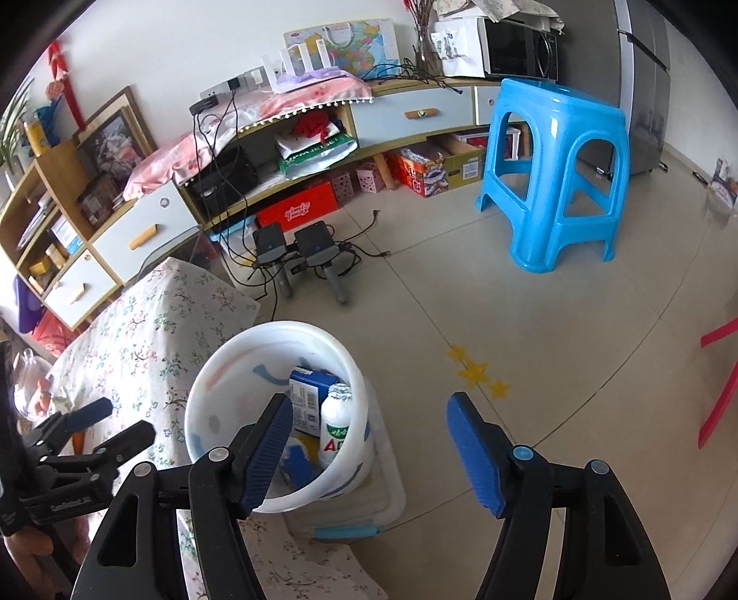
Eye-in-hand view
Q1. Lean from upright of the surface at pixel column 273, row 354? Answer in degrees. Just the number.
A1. 3

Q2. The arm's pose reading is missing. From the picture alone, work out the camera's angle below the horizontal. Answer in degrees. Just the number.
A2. 48

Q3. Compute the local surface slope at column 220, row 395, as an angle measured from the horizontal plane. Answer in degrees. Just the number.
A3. 84

